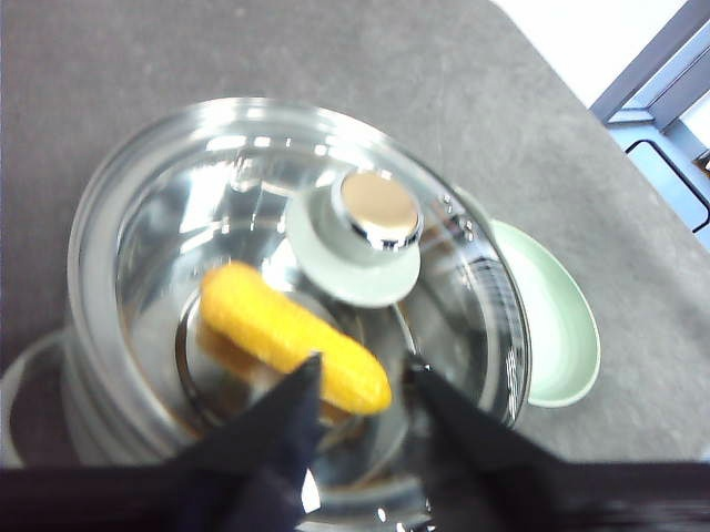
The gap between the jaw tips and the corn is about 165 mm.
